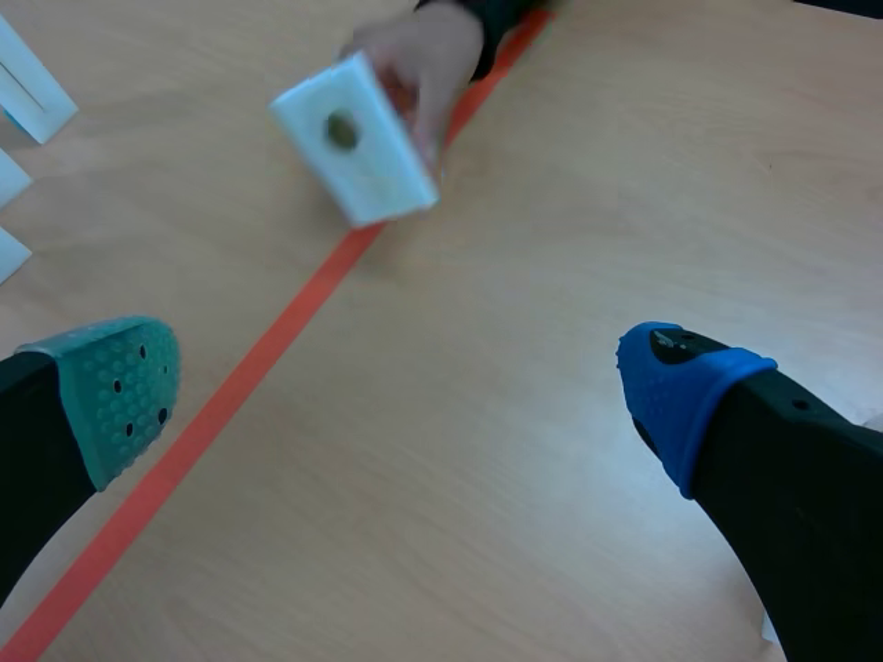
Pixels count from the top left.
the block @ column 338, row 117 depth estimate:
29 cm
